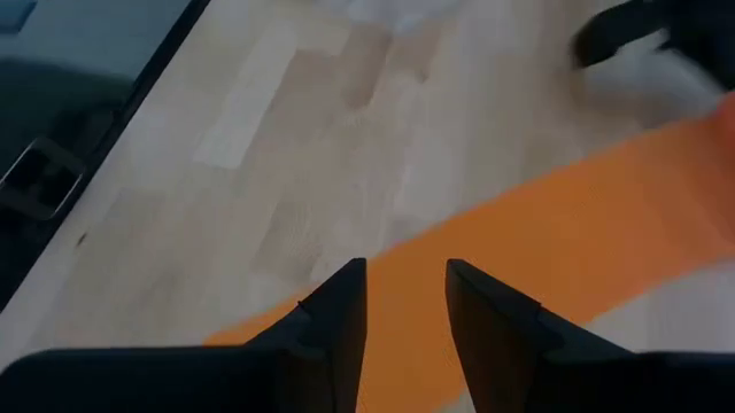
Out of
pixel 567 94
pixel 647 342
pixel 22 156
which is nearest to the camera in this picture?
pixel 647 342

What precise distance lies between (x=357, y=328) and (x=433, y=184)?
0.684 ft

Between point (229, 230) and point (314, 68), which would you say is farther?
point (314, 68)

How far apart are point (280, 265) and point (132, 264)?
110 mm

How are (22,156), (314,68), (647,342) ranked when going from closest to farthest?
(647,342) → (22,156) → (314,68)

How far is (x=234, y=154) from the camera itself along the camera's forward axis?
0.30 metres

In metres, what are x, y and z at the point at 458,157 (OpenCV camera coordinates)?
(0.068, -0.039, 0.289)

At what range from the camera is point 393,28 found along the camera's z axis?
35.7cm

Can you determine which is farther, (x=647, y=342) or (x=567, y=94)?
(x=567, y=94)

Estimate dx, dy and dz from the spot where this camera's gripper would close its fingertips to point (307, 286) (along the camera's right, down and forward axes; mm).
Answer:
(-54, 35, 144)

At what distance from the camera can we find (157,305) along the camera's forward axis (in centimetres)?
25.3

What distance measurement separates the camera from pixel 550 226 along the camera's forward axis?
0.26m

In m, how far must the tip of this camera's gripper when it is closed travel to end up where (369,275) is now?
0.15

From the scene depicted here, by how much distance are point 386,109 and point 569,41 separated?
18.0 centimetres

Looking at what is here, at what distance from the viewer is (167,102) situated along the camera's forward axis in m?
0.34

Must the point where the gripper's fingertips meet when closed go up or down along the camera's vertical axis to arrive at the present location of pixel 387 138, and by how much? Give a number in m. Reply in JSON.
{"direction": "up", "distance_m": 0.075}

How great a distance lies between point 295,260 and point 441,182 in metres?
0.12

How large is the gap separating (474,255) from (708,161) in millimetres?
192

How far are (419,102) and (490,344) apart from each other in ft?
0.88

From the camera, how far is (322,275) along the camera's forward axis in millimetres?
255

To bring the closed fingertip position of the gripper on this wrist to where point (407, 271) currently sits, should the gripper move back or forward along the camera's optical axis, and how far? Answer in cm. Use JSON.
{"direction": "forward", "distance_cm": 14.4}

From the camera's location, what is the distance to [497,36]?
343 millimetres

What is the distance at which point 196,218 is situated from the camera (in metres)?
0.28

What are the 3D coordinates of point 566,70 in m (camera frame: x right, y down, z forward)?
(0.169, -0.119, 0.320)

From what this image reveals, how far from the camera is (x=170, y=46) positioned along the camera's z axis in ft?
1.20

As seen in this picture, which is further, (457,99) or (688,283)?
(457,99)

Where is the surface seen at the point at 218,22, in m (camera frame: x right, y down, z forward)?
(-0.156, -0.190, 0.379)
